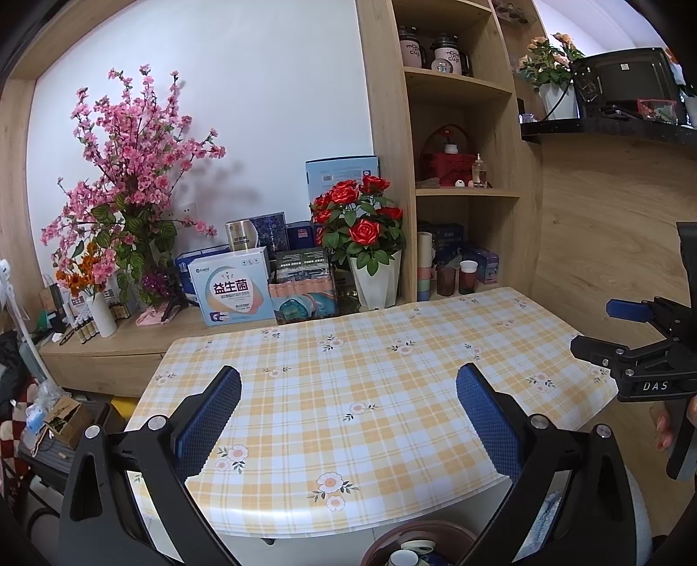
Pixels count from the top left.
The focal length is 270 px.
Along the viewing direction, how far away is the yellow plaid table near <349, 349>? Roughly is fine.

Approx. 26 inches

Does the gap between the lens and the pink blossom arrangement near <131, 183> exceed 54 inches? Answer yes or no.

No

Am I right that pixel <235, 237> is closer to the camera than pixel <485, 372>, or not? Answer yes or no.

No

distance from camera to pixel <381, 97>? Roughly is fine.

Approx. 29 inches

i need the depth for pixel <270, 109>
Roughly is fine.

Approx. 34 inches

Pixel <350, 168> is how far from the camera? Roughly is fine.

Approx. 36 inches

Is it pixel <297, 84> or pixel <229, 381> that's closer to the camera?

Pixel <229, 381>

